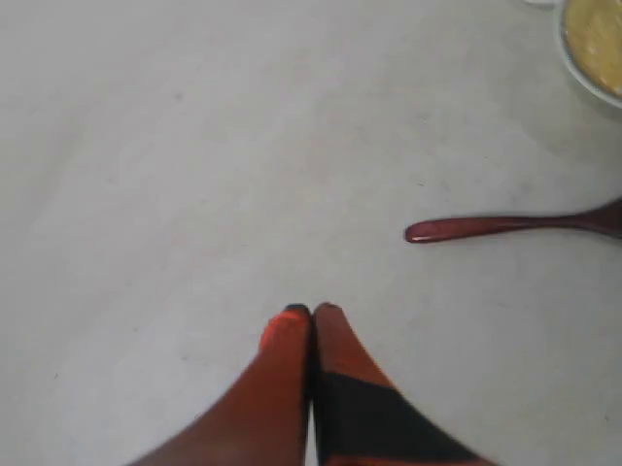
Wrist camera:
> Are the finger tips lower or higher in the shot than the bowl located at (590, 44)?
lower
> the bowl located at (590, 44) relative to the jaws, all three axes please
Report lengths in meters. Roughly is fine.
0.17m right, then 0.06m up, then 0.21m forward
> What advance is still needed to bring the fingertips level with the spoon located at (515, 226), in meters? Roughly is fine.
0.19m
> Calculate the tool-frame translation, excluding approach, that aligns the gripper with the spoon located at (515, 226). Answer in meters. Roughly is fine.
0.13m right, then 0.05m down
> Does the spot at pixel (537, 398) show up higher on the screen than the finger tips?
no
